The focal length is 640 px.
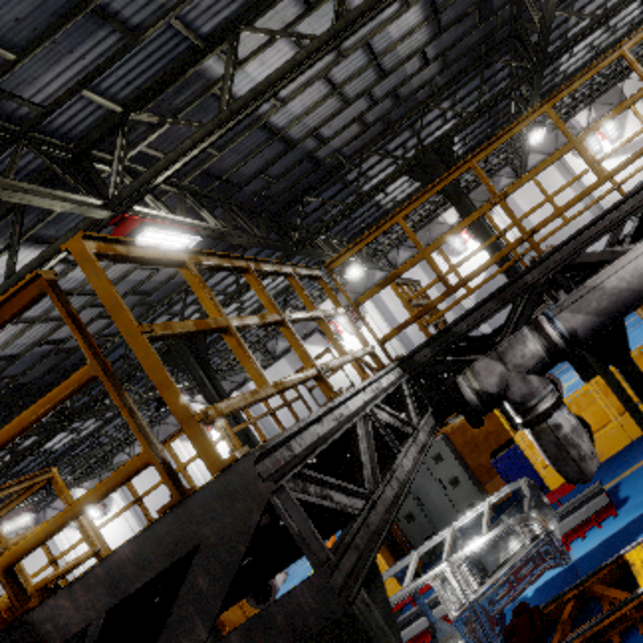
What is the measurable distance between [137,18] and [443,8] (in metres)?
6.24

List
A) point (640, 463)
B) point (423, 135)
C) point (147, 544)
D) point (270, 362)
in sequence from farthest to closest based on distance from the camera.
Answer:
point (270, 362)
point (423, 135)
point (640, 463)
point (147, 544)

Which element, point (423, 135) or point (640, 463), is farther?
point (423, 135)

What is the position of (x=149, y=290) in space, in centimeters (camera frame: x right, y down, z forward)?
(-405, -86, 1625)

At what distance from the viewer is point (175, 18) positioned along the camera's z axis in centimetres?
771

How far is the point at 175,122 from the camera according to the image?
28.4 feet

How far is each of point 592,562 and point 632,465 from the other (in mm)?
3016

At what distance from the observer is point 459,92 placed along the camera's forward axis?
16.2 metres

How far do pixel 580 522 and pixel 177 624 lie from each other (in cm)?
930

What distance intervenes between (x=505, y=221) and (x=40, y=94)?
2438 cm

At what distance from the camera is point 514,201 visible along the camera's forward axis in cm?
2897

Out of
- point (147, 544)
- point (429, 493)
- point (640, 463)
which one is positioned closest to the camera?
point (147, 544)

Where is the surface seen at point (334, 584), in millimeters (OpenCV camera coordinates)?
(82, 1150, 2998)

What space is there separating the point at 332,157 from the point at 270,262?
994 cm

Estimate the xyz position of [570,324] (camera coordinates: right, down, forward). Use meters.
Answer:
(2.40, 0.02, 5.84)

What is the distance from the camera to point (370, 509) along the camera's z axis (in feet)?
12.3

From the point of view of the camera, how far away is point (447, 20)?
11.9m

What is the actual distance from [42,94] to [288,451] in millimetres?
6374

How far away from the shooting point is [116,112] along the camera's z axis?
8.87 metres

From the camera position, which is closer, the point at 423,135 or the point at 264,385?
the point at 264,385

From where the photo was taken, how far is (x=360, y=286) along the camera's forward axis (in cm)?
3137

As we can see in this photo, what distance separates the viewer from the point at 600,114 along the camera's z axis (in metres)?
27.7

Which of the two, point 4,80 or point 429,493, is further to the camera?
point 429,493
